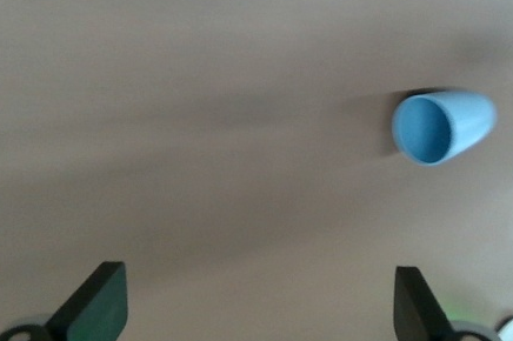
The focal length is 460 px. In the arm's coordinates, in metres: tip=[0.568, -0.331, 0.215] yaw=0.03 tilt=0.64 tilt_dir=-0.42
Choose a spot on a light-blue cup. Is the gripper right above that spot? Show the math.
Light-blue cup: pixel (435, 125)
Spot straight below the gripper: (109, 122)
Error right in the image ≈ 0.340 m
Error up in the image ≈ -0.072 m
Image right, in the arm's axes = (cos(yaw), sin(yaw)) = (cos(0.03), sin(0.03)) = (1.000, 0.030)
Image up, in the arm's axes = (-sin(yaw), cos(yaw)) = (-0.030, 1.000)
Move = error right × image right + error up × image up = 0.340 × (1.000, 0.030) + (-0.072) × (-0.030, 1.000) = (0.342, -0.062) m
Target = tip + move = (0.568, -0.331) + (0.342, -0.062) = (0.910, -0.393) m
Length of the move = √(0.342² + (-0.062)²) = 0.348 m
Lined up (within 0.02 m)? 0.348 ≥ 0.02, so no
